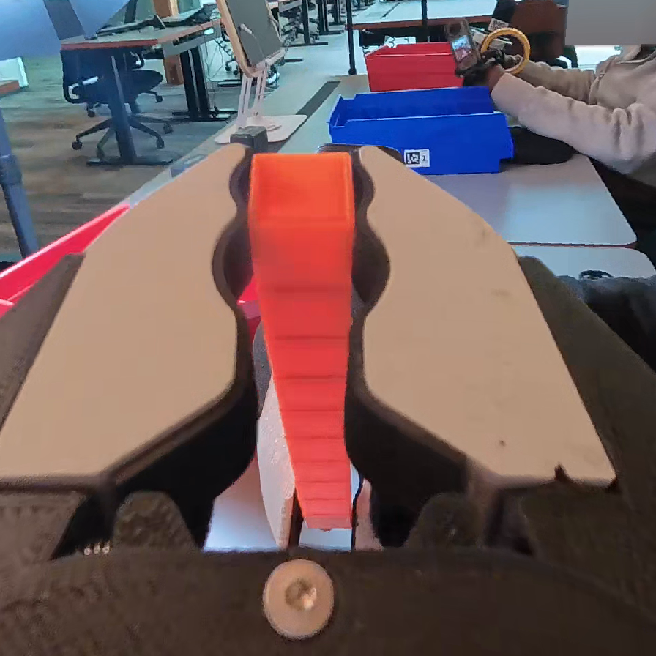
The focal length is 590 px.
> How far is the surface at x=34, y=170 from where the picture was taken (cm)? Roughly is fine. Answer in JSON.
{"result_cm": 353}
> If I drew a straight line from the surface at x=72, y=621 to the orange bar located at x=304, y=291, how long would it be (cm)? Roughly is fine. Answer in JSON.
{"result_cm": 9}
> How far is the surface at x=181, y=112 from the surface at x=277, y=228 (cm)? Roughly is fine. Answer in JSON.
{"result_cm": 488}
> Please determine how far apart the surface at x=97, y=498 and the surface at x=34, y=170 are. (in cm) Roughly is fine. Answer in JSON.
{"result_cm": 405}
